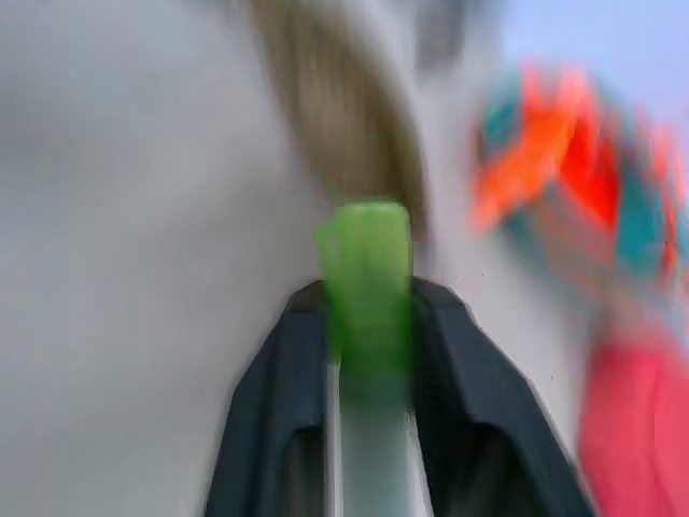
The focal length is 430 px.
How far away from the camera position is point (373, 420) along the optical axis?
8.9 centimetres

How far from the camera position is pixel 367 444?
0.293 feet

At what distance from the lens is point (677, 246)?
15.17 inches

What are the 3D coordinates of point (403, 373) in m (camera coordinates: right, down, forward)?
(0.013, 0.023, 0.087)

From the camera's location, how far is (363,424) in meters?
0.089

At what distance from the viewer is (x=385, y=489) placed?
89 mm

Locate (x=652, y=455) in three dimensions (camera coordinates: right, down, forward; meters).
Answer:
(0.247, 0.154, 0.331)

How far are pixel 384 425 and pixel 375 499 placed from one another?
0.016 m

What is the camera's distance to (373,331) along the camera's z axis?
8.7cm

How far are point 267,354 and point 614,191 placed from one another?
1.427 feet

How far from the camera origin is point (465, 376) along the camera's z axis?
6.2 centimetres

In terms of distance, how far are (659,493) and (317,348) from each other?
0.384m

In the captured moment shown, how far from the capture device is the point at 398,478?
3.53 inches

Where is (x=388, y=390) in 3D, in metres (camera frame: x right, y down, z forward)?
(0.010, 0.027, 0.088)

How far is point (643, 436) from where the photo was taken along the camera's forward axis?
338 mm

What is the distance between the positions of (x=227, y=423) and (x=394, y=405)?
39 mm

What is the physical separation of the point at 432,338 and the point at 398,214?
29 mm
